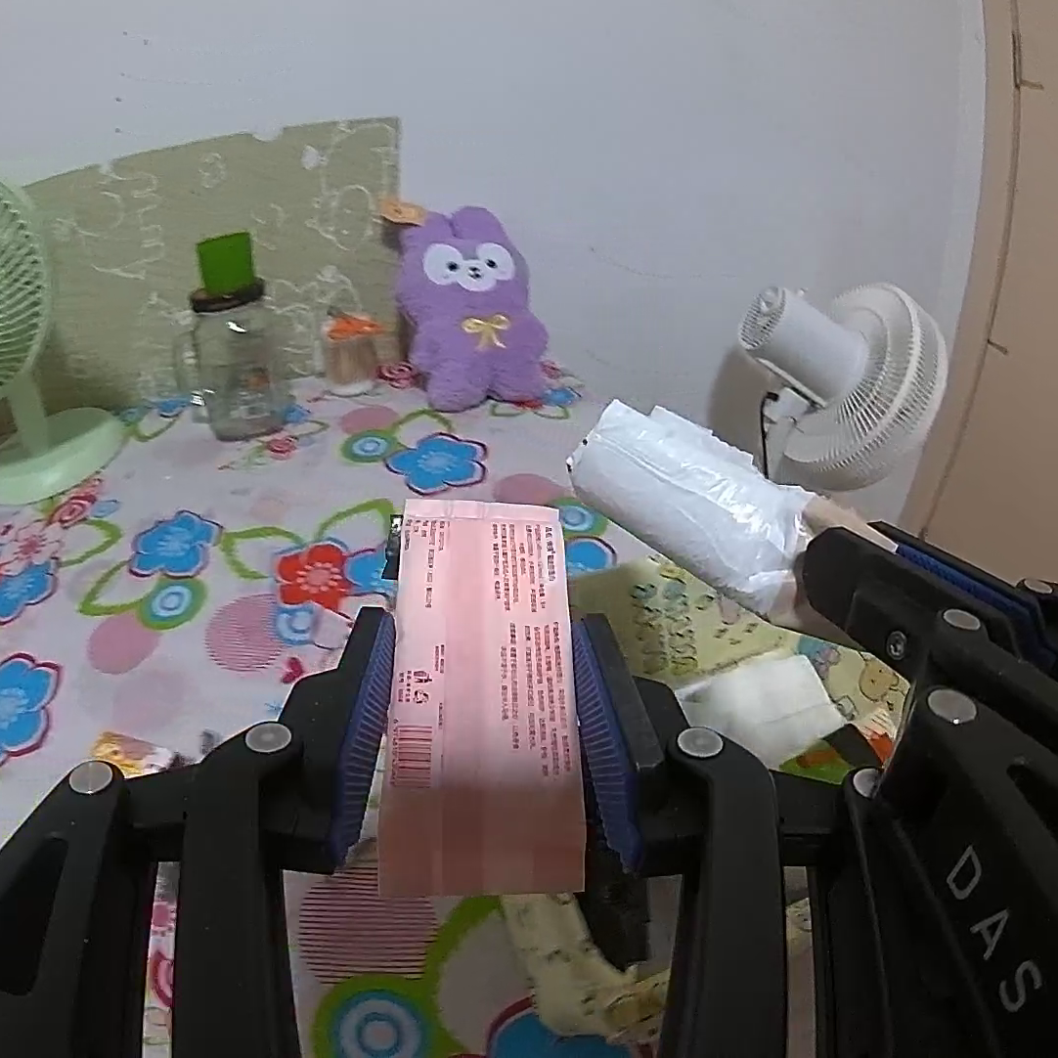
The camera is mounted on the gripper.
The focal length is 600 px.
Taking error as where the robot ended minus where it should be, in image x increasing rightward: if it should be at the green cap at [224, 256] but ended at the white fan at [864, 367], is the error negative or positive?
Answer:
positive
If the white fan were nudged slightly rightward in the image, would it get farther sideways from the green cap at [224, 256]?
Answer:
yes
